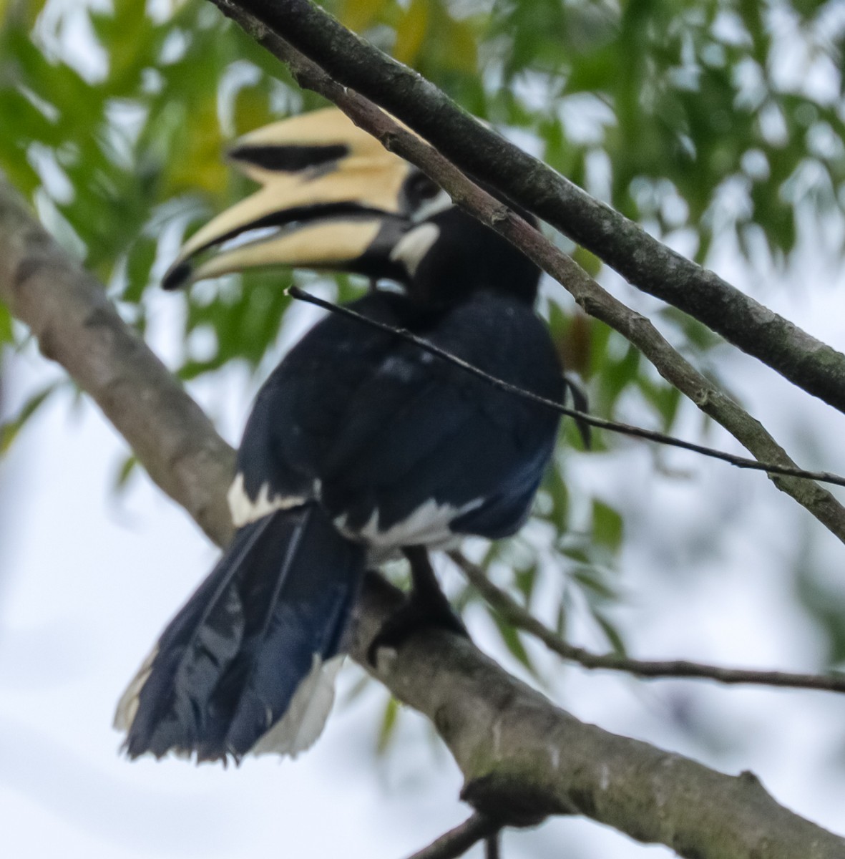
The z-distance from the camera to the oriental pied-hornbill is 147 centimetres.
